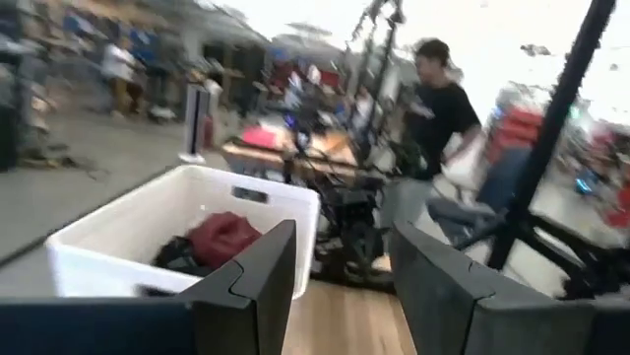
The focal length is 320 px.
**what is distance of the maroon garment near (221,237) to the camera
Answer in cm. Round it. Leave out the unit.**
57

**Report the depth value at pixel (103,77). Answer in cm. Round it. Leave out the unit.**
456

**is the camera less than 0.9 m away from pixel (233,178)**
Yes.

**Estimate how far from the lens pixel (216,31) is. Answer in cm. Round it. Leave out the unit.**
469

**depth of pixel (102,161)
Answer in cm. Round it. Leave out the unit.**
334

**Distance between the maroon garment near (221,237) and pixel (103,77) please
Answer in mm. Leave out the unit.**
5191

